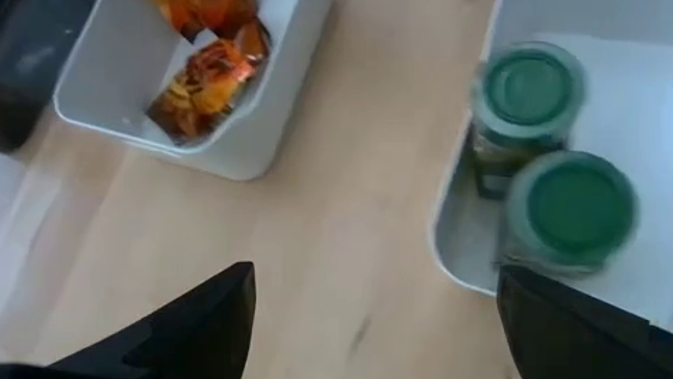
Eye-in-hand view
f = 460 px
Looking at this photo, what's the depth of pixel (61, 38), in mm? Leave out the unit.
409
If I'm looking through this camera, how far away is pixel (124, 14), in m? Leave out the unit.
0.335
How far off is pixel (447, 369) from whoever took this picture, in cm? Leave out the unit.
27.0
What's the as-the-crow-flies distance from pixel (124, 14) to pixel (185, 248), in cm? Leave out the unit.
17.8
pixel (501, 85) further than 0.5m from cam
Nope.
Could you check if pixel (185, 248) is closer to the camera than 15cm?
Nope.
